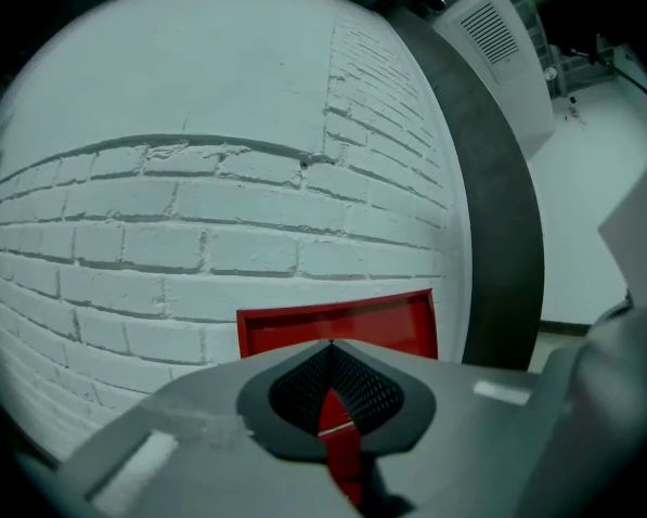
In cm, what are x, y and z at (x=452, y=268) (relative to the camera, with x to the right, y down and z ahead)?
(34.5, 2.7, 37.2)

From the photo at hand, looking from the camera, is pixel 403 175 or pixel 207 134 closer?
pixel 207 134

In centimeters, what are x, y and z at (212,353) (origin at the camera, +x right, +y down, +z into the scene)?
(-14.3, 12.5, 17.3)

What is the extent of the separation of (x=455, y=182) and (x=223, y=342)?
646mm

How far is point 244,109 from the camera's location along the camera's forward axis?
18.0 centimetres

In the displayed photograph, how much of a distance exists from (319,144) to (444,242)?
0.37 m

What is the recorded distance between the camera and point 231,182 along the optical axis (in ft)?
0.60

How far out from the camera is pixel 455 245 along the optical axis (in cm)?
38.0

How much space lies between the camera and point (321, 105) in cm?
23.0

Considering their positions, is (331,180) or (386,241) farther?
(386,241)

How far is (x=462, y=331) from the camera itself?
0.37 m

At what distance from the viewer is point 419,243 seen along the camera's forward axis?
319 millimetres

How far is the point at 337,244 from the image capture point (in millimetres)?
242

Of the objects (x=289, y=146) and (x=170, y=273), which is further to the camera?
(x=289, y=146)

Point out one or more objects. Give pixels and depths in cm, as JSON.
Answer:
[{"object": "lid", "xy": [337, 323], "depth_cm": 23.6}]

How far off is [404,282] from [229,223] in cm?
31.1

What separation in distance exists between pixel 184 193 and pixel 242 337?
196mm

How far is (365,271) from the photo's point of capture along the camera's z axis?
261mm
